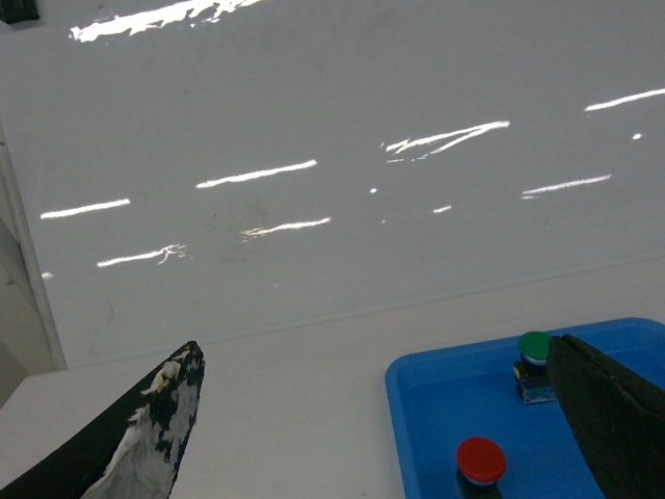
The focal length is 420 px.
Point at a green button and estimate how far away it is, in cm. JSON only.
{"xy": [534, 342], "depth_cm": 42.5}
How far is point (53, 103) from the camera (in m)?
0.610
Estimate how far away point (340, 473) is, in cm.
42.6
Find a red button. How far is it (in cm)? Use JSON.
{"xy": [481, 460], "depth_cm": 33.2}
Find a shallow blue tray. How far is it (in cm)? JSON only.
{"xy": [451, 395], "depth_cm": 47.7}
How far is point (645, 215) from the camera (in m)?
0.637
